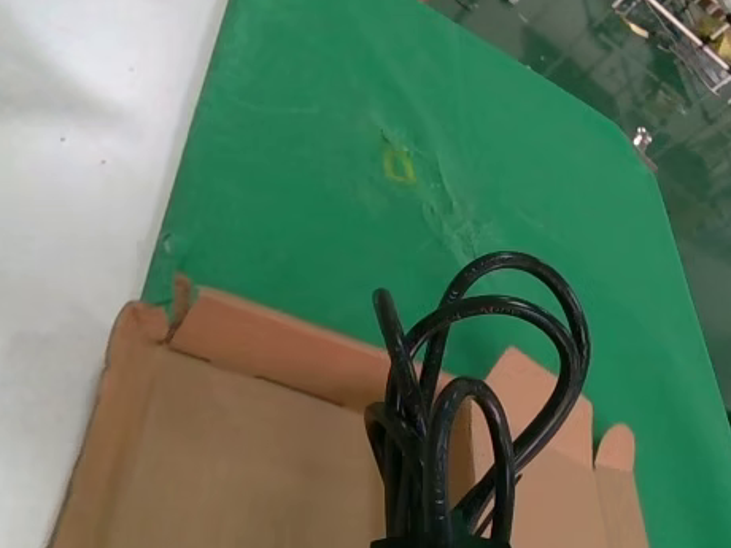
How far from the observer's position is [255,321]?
0.335 meters

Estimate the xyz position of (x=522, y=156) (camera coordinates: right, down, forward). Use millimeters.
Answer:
(170, -127, 677)

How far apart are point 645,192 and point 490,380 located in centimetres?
52.5

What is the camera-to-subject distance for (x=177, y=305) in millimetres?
335

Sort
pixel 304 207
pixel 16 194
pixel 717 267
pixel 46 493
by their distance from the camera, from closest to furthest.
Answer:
1. pixel 46 493
2. pixel 16 194
3. pixel 304 207
4. pixel 717 267

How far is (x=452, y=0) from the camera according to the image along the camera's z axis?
9.593 ft

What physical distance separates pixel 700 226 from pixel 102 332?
3.290m

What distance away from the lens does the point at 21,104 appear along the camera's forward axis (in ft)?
1.301

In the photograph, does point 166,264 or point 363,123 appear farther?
point 363,123

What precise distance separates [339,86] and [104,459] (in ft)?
1.294

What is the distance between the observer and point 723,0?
13.338 feet

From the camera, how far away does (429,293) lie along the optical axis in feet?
1.598

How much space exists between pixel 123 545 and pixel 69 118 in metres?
0.267

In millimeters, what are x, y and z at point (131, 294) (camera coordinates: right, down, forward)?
(-135, 12, 366)

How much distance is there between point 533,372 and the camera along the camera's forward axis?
17.11 inches

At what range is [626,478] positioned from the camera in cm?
50.1

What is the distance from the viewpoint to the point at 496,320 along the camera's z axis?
513 mm

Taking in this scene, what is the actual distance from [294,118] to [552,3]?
3487 mm

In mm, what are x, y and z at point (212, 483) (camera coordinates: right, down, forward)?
(-81, 111, 326)

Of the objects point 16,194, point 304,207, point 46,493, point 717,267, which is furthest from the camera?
point 717,267

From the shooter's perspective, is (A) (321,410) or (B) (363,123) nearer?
(A) (321,410)

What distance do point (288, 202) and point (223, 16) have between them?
196 millimetres

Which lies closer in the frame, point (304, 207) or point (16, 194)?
point (16, 194)
